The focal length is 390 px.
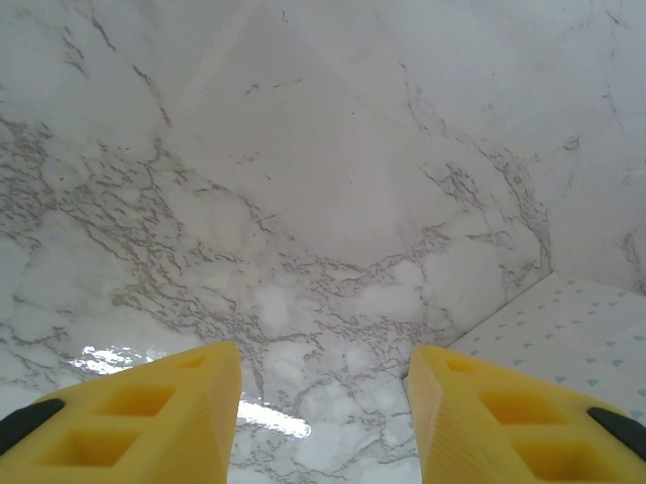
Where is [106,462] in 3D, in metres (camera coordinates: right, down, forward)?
(-0.033, 0.034, 0.061)

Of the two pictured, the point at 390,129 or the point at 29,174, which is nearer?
the point at 29,174

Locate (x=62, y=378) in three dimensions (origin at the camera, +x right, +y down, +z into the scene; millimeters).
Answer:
(-82, 43, 123)

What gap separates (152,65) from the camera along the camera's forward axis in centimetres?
12.1

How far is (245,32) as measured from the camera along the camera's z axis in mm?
132

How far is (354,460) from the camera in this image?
0.584 ft

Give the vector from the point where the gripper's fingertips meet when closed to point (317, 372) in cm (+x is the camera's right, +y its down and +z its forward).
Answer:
(-0.3, 2.5, 6.8)

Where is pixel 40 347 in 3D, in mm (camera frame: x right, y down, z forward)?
(-86, 33, 119)

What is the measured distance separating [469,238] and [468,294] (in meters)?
0.028

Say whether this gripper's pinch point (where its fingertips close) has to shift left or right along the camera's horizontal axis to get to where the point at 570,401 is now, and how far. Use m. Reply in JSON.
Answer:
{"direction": "right", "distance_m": 0.041}

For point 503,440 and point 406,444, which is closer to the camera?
point 503,440

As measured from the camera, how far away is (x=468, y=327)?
19.7cm

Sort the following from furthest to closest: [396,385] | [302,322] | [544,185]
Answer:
[544,185], [396,385], [302,322]

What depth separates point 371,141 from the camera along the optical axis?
0.158 metres

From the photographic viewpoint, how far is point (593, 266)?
0.234 metres

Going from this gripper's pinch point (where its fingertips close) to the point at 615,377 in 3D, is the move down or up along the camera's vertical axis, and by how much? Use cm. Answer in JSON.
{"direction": "down", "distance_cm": 1.8}

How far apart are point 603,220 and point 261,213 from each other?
209 millimetres

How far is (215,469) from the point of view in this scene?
3.08 inches

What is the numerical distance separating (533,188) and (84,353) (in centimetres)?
21.1

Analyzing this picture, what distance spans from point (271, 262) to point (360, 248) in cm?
3.9

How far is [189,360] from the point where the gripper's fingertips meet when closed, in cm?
3.2

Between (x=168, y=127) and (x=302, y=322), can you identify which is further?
(x=302, y=322)

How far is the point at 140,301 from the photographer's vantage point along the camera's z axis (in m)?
0.130

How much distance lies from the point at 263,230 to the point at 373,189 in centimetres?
4.9

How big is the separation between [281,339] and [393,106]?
0.341 ft

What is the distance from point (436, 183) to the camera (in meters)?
0.175

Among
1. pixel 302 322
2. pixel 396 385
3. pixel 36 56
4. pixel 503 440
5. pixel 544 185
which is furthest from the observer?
pixel 544 185
